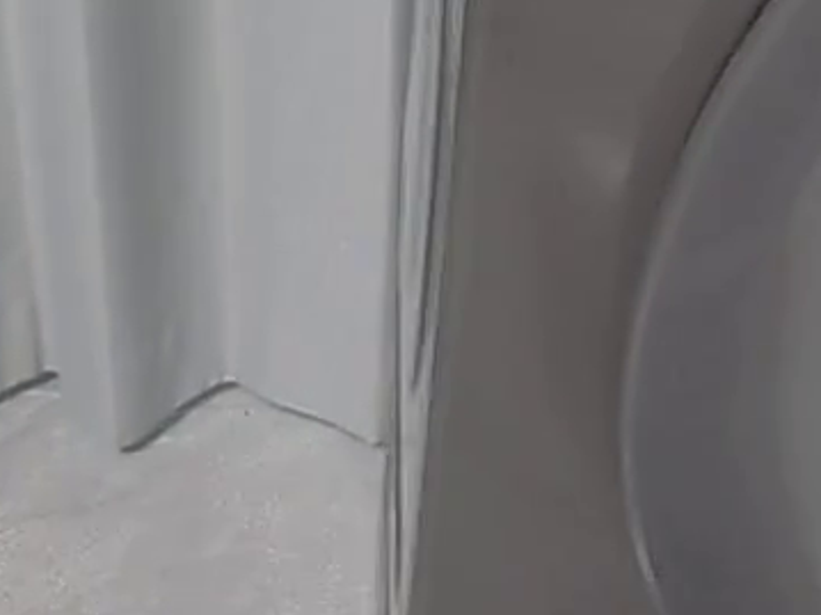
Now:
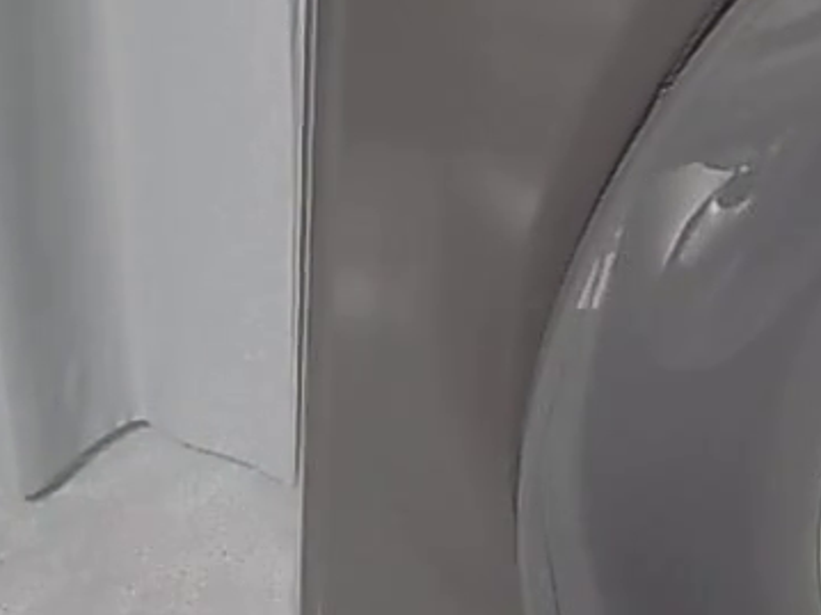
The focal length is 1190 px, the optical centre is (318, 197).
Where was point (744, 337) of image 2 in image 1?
[816, 234]
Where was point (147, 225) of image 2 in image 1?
[248, 189]
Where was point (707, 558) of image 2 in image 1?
[781, 438]
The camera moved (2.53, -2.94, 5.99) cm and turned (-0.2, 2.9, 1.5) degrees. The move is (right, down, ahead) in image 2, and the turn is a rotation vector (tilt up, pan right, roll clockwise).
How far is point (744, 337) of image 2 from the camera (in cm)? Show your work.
Same point in image 1: (816, 234)
Lens distortion: too large to triangulate
Estimated depth ≈ 29.3 cm
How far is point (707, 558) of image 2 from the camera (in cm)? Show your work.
Same point in image 1: (781, 438)
Lens distortion: too large to triangulate
Estimated depth ≈ 32.9 cm
